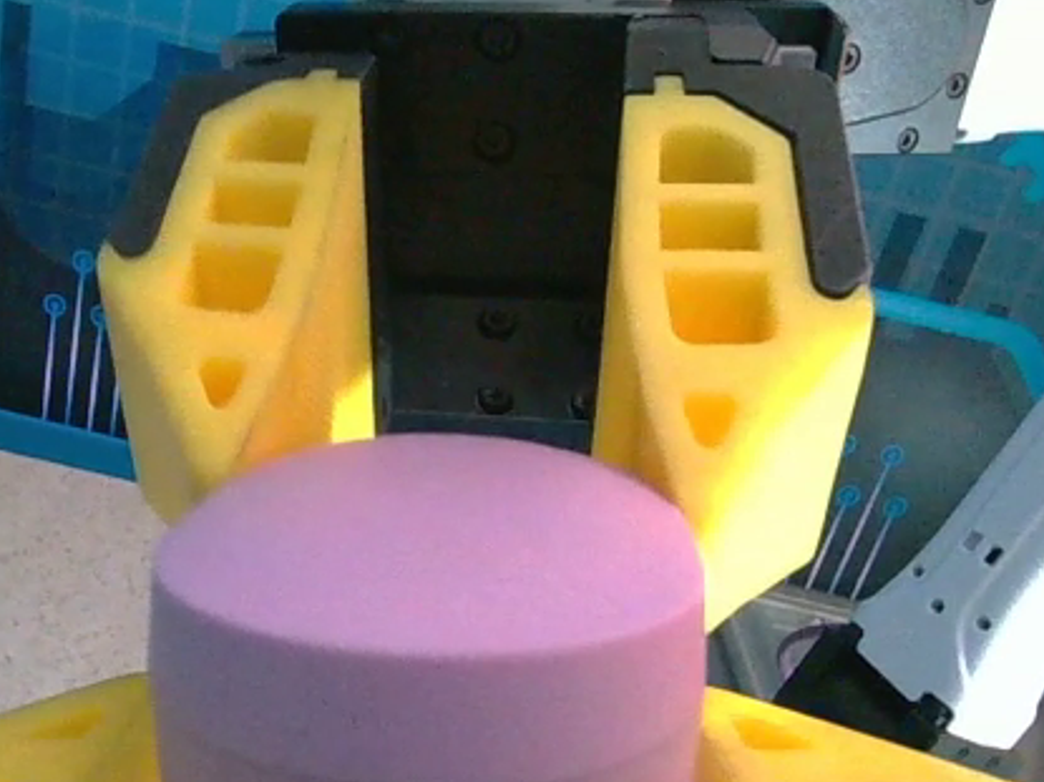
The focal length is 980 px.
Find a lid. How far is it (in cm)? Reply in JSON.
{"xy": [393, 609], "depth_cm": 6.4}
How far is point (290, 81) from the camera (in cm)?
12.5
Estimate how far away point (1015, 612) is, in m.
0.38
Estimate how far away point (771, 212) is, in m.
0.10
